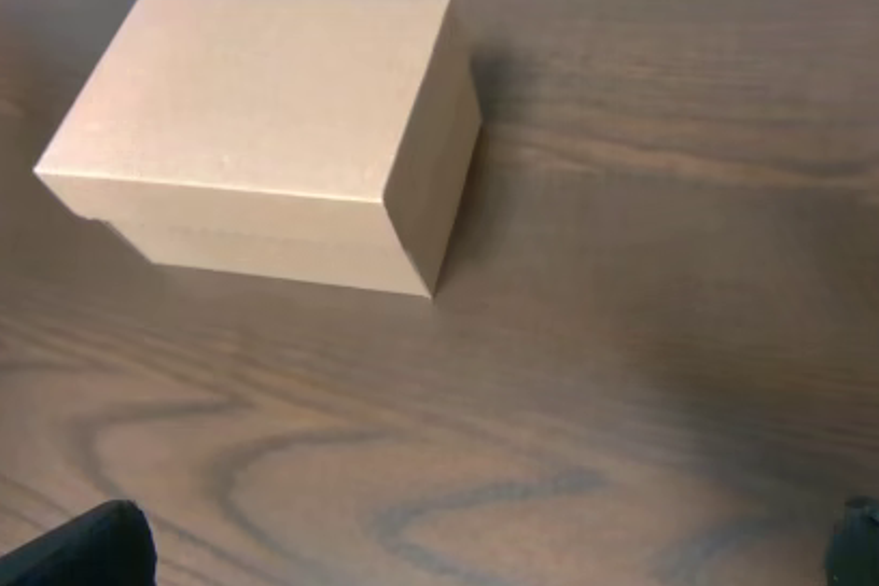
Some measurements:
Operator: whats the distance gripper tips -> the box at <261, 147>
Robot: 0.282 metres
